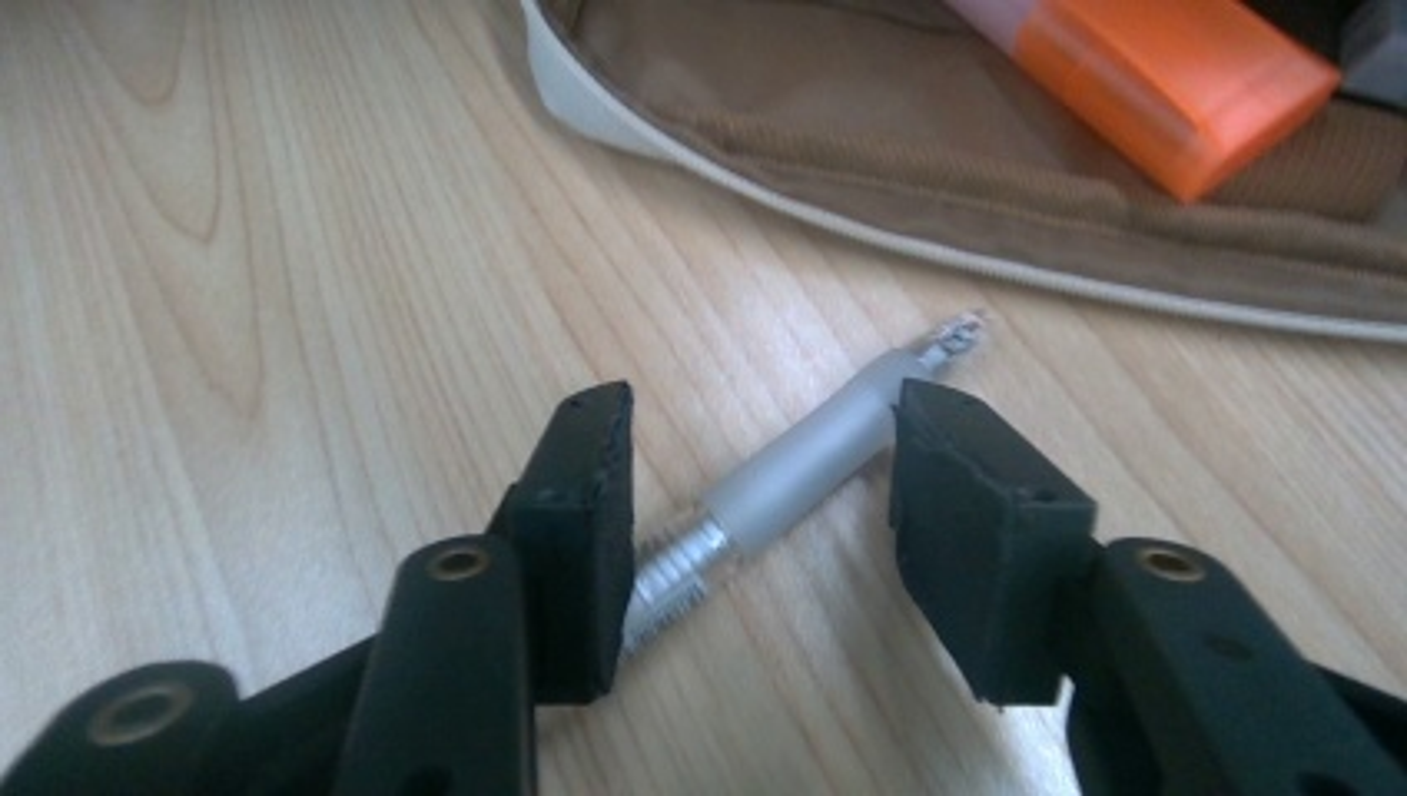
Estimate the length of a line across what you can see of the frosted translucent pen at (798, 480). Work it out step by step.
Actual size ~ 1.1 cm
Endpoints: (769, 444), (817, 504)
Size in pixels = sqrt((817 - 769)**2 + (504 - 444)**2) = 77 px
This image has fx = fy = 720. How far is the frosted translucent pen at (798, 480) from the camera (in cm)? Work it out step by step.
Distance = focal length * actual size / size in pixels = 720 * 1.1 / 77 = 10.3 cm
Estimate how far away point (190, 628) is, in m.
0.109
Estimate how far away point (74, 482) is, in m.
0.119
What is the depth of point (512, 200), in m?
0.136
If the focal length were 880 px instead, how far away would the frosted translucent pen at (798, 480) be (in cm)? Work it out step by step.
Distance = focal length * actual size / size in pixels = 880 * 1.1 / 77 = 12.6 cm
